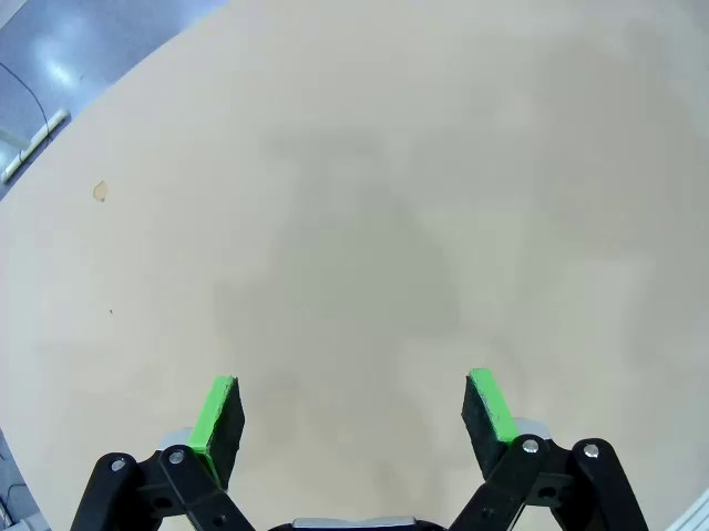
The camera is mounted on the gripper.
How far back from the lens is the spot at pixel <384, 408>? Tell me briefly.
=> Roughly 24.6 cm from the viewpoint.
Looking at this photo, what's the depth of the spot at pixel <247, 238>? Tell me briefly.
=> 26.9 cm or so.
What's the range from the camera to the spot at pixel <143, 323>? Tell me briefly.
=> Around 27.2 cm.
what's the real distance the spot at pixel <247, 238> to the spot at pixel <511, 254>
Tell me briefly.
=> I get 17.7 cm.
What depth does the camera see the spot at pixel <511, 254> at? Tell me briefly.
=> I'd estimate 24.8 cm.
